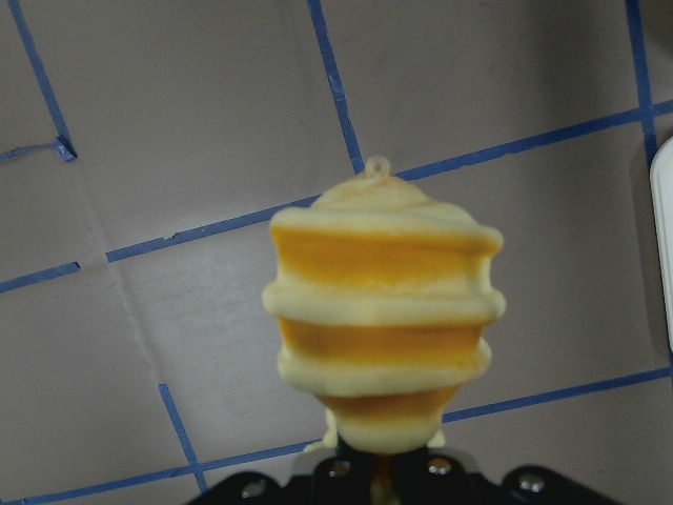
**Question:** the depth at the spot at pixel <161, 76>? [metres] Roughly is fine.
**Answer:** 0.41

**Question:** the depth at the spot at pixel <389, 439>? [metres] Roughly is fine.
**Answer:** 0.12

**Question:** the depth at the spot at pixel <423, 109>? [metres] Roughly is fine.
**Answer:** 0.41

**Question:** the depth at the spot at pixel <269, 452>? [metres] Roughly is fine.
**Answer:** 0.50

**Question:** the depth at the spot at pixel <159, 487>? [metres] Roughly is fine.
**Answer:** 0.52

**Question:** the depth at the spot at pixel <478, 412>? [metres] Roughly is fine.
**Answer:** 0.48

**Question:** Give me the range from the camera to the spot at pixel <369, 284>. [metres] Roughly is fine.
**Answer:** 0.11

